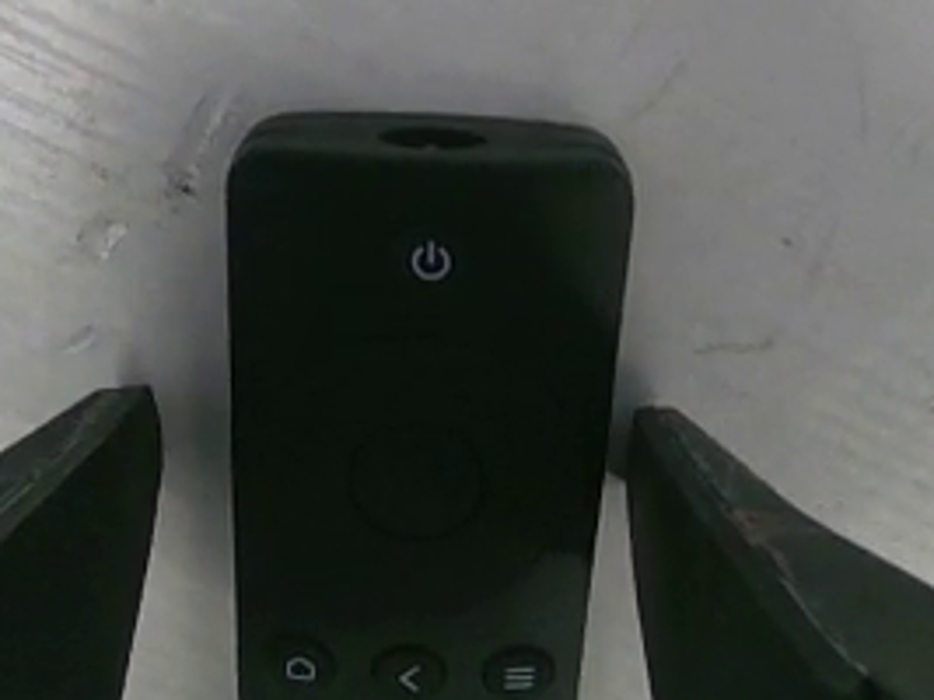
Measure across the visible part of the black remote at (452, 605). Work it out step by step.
Actual size ≈ 3.7 cm
Edge pixels: (239, 605), (585, 605)
Size in the image = 585 − 239 = 346 px
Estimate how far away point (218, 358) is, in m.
0.15
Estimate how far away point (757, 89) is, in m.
0.14
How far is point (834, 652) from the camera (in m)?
0.08
